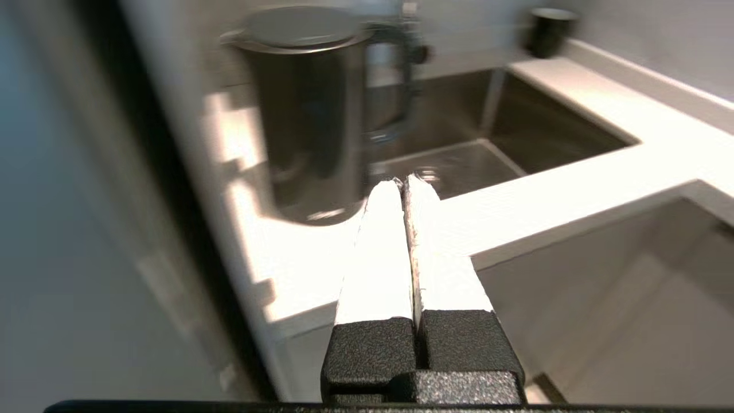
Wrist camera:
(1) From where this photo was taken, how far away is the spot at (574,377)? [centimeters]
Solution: 97.0cm
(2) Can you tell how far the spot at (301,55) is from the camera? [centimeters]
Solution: 32.9cm
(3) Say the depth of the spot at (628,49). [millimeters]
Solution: 791mm
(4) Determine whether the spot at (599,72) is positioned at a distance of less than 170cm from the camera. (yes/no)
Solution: yes
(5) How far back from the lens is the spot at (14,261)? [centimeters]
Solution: 15.1cm
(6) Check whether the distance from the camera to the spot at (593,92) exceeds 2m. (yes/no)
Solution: no
